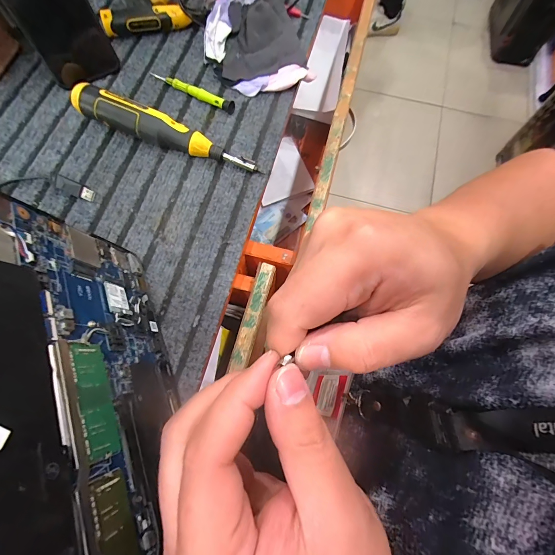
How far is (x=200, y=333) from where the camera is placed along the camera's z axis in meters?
0.30

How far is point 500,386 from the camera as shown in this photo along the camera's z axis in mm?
217

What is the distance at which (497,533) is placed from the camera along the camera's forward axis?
0.18m

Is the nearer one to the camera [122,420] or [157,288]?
[122,420]

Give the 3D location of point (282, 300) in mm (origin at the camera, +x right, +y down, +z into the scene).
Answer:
(2, 10, 138)

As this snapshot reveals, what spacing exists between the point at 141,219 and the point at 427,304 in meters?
0.30

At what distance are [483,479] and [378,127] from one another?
151.6cm

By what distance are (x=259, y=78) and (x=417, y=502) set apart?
0.47 metres

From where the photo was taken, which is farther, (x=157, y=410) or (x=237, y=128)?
(x=237, y=128)

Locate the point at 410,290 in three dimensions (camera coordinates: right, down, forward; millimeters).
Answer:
(60, 6, 141)

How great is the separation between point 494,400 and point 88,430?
10.36 inches

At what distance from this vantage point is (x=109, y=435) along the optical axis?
0.19 meters

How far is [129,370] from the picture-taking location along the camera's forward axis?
23.8 centimetres

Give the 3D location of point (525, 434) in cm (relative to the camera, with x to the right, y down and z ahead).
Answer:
(15.7, 9.9, 19.8)

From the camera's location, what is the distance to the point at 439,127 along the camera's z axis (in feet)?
4.78

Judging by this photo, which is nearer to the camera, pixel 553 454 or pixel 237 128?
pixel 553 454

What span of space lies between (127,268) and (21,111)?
0.28 metres

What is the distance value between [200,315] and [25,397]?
0.17 meters

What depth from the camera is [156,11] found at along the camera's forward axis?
42.8 cm

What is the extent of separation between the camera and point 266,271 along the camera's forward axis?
32.9 cm

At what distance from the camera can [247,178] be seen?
36.3cm

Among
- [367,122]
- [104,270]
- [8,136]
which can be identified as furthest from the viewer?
[367,122]

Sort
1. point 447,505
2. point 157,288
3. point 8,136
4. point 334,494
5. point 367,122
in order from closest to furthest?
point 334,494 → point 447,505 → point 157,288 → point 8,136 → point 367,122
